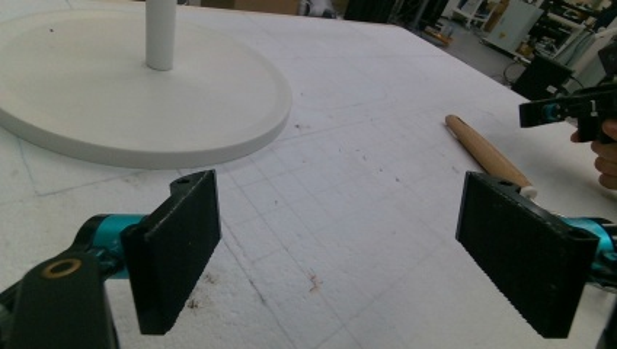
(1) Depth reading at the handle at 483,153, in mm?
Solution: 297
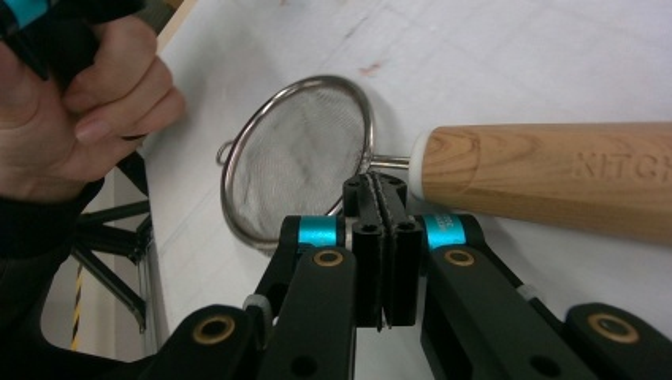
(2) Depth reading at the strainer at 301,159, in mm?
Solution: 137
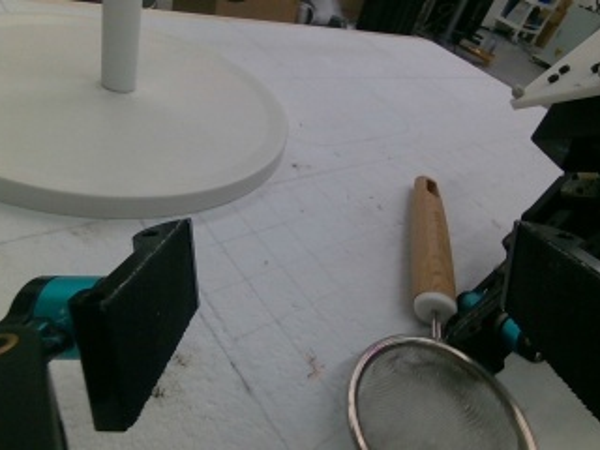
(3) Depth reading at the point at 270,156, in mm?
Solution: 241
